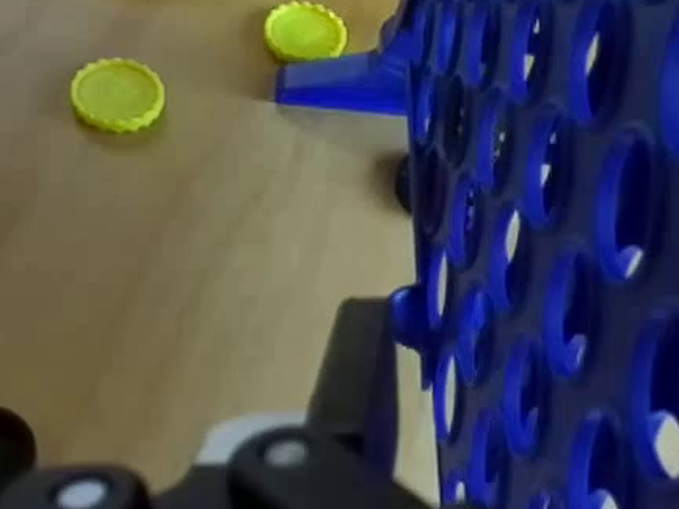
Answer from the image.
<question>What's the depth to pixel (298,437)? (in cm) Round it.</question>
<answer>12</answer>
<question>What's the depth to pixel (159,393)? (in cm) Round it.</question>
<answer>37</answer>
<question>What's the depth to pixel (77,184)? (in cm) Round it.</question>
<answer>41</answer>
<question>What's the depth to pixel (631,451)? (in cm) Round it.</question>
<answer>18</answer>
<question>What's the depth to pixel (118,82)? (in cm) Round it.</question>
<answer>44</answer>
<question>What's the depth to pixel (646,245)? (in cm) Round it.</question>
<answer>17</answer>
